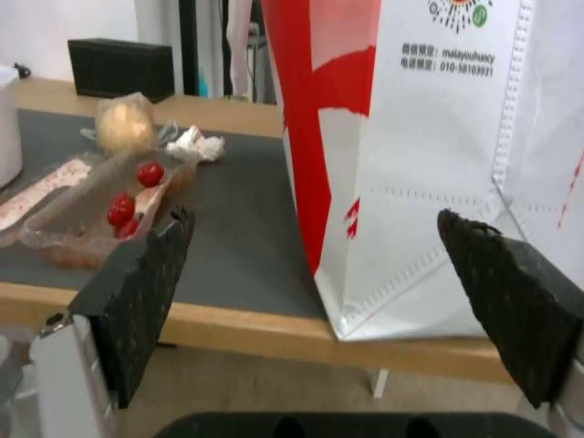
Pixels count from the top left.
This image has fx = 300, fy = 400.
dist the surface at (519, 56) to the surface at (159, 128) - 22.8 in
camera-to-surface at (218, 83) distance - 56.9 in
the surface at (246, 184) depth (from camera) - 17.5 in
lens-to-surface at (202, 98) distance - 31.9 in
true distance the surface at (41, 153) to the surface at (218, 83) - 42.8 in
measured depth of the surface at (519, 56) - 7.0 in
depth at the surface at (194, 338) - 9.9 in
